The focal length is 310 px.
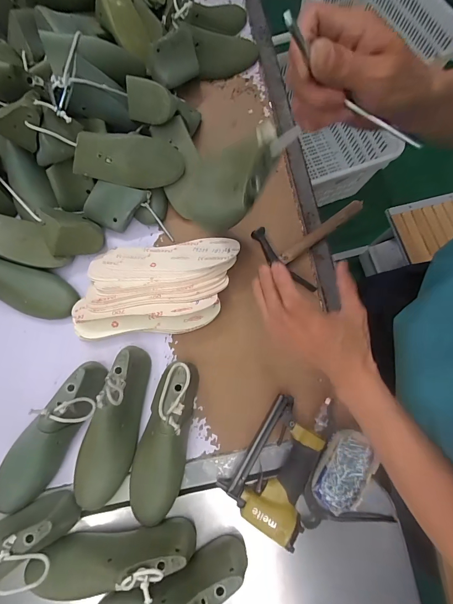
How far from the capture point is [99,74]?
57.5 cm

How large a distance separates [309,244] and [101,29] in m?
0.654

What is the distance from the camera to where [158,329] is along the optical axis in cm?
56.5

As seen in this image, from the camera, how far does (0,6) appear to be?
690 millimetres

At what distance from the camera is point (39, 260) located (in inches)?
22.17

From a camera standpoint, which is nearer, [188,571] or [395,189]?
[188,571]

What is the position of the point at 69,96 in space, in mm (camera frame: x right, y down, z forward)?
(-279, -366, 555)

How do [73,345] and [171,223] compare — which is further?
[171,223]

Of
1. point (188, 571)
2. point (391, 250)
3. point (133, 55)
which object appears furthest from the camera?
point (391, 250)

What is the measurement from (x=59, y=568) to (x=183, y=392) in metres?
0.308

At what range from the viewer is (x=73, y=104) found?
560 millimetres

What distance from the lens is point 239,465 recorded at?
52.4cm

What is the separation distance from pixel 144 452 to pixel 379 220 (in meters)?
1.376

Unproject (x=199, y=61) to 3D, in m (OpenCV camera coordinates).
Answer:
(-0.059, -0.519, 0.671)

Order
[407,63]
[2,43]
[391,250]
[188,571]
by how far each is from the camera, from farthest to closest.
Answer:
[391,250] > [2,43] > [188,571] > [407,63]

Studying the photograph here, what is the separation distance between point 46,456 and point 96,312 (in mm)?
260

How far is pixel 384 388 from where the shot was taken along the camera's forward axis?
1.071 ft

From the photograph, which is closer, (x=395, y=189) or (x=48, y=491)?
(x=48, y=491)

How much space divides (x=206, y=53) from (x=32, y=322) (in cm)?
66.3

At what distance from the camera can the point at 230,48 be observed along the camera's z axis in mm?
704

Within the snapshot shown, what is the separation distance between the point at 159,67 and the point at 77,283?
1.547ft

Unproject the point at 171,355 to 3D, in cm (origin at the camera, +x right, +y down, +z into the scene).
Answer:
(-10.1, 9.8, 57.1)

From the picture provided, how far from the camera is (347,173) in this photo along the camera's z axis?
3.450ft
